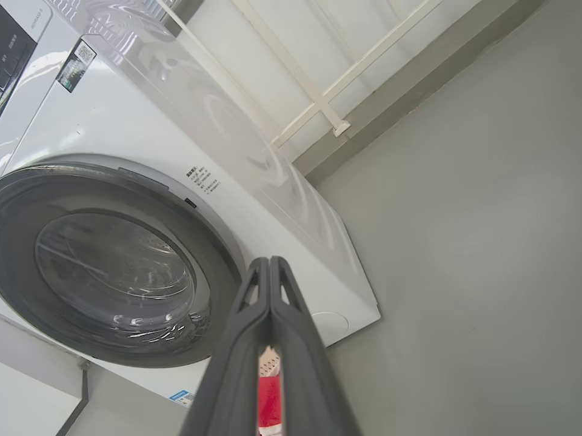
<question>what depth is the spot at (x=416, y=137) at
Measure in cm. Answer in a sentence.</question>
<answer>The spot at (x=416, y=137) lies at roughly 95.5 cm from the camera.</answer>
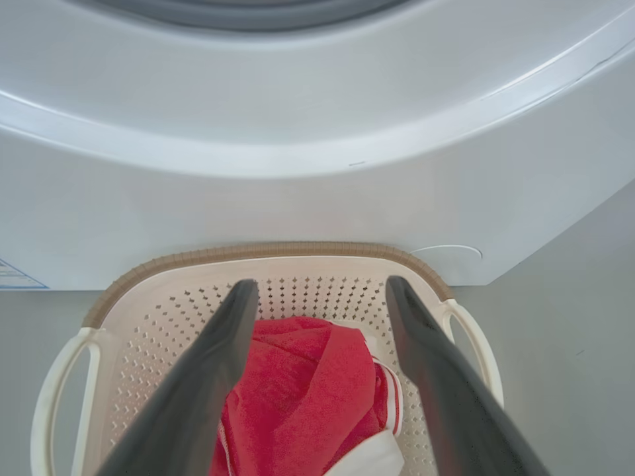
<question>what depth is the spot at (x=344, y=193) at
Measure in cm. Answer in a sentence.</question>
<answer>The spot at (x=344, y=193) lies at roughly 22.0 cm from the camera.</answer>
